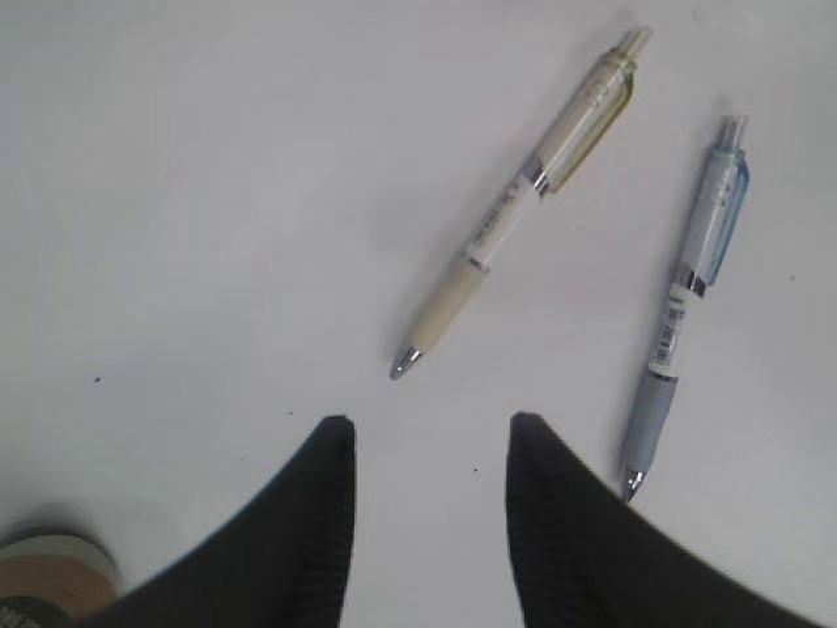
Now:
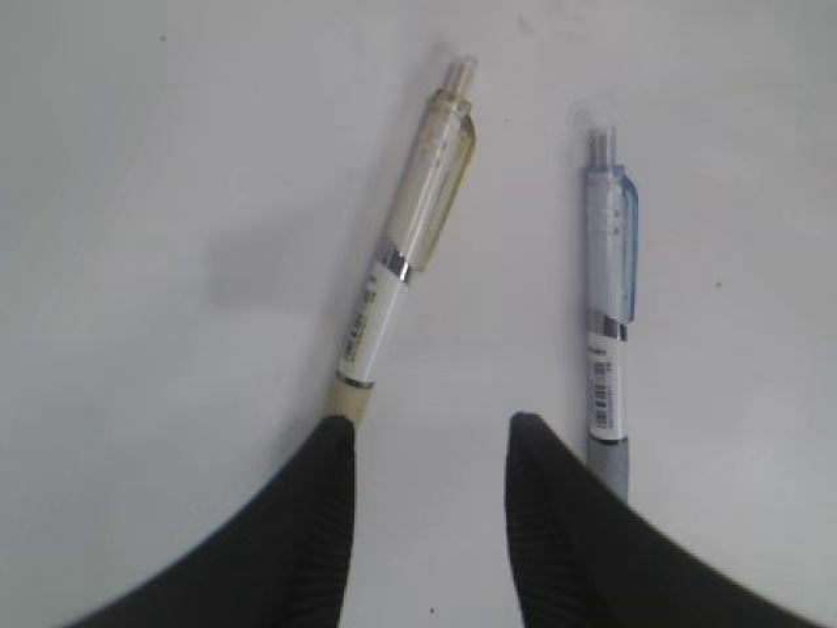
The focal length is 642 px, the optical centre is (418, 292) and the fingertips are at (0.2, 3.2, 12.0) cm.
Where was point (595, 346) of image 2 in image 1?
[675, 295]
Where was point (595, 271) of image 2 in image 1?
[695, 232]
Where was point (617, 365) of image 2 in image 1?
[689, 316]
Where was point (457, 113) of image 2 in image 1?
[624, 69]
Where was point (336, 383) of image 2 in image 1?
[461, 261]
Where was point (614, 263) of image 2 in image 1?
[713, 229]
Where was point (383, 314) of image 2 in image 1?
[514, 216]
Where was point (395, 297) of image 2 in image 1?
[529, 205]
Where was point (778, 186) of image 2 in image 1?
out of view
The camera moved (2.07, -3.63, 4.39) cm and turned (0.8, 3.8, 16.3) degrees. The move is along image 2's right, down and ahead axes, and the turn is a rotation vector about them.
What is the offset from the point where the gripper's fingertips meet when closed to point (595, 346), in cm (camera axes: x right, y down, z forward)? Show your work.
In image 1: (675, 295)
Lens distortion: small
Without the rotation = (675, 295) rotated by (-0.8, -3.8, -16.3) degrees = (619, 239)
Disparity in y = 239 - 346 = -107 px
Pixels from centre = 239 - 292 = -53 px
Depth = (focal length * move down - pixels from centre * move ahead) / disparity = (642 * (-3.63) - (-53) * 4.39) / (-107) = (-2330.46 - (-232.67)) / (-107) = -2097.79 / (-107) = 19.6 cm
Right of the camera = (x - centre x) * depth / focal length = (595 - 418) * 19.6 / 642 = 5.4 cm
Down from the camera = (y - centre y) * depth / focal length = (346 - 292) * 19.6 / 642 = 1.6 cm
Offset = (right, down, depth) - fingertips = (5.4, 1.6, 19.6) - (0.2, 3.2, 12.0) = (5.2, -1.6, 7.6) cm
Between the fingers? no
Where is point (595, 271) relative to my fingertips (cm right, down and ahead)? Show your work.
In image 1: (695, 232)
Lens distortion: small
Without the rotation = (695, 232) rotated by (-0.8, -3.8, -16.3) degrees = (620, 175)
Disparity in y = 175 - 271 = -96 px
Pixels from centre = 175 - 292 = -117 px
Depth = (focal length * move down - pixels from centre * move ahead) / disparity = (642 * (-3.63) - (-117) * 4.39) / (-96) = (-2330.46 - (-513.63)) / (-96) = -1816.83 / (-96) = 18.9 cm
Right of the camera = (x - centre x) * depth / focal length = (595 - 418) * 18.9 / 642 = 5.2 cm
Down from the camera = (y - centre y) * depth / focal length = (271 - 292) * 18.9 / 642 = -0.6 cm
Offset = (right, down, depth) - fingertips = (5.2, -0.6, 18.9) - (0.2, 3.2, 12.0) = (5.0, -3.8, 6.9) cm
Between the fingers? no
